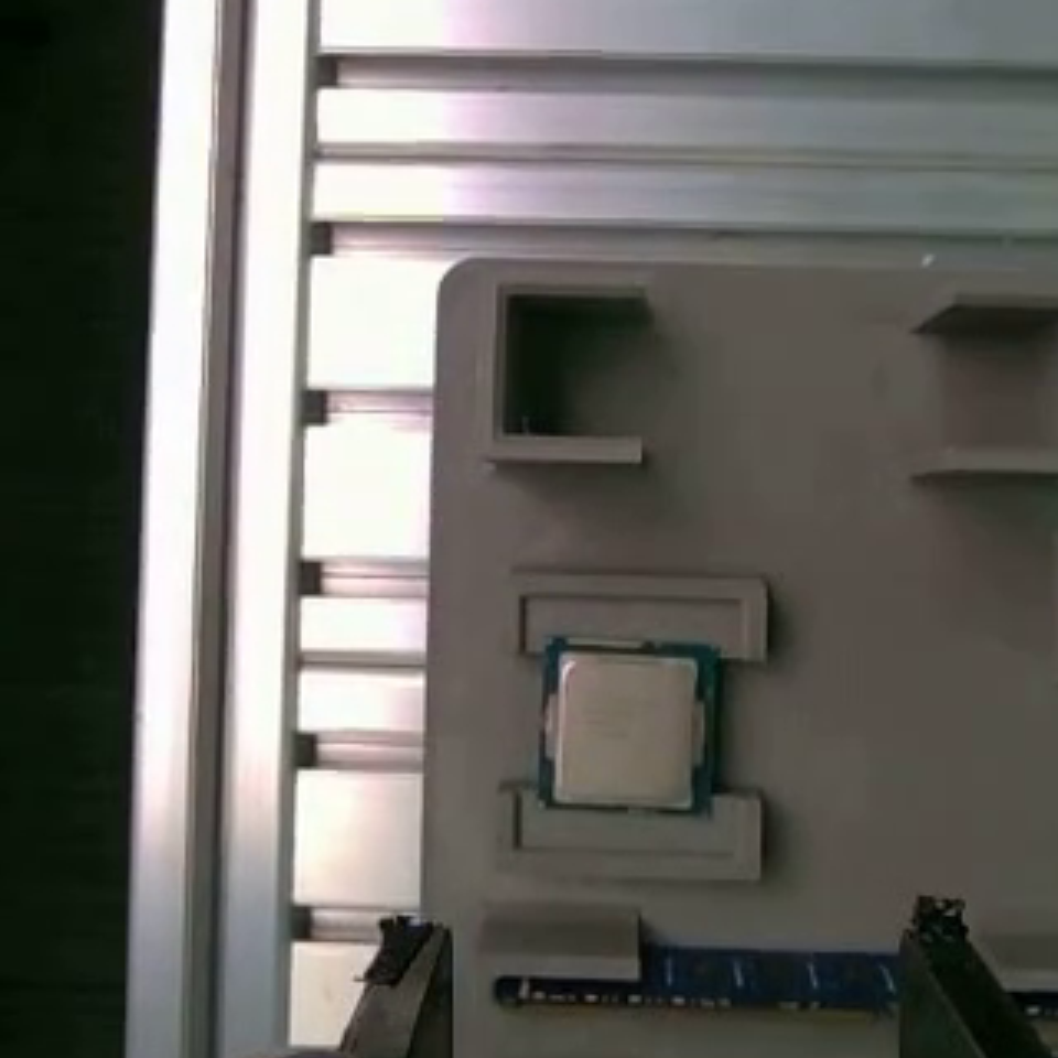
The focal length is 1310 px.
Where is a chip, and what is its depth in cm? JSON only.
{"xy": [626, 705], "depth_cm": 28.2}
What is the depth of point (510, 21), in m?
0.309
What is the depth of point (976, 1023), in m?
0.120
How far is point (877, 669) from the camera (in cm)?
29.5
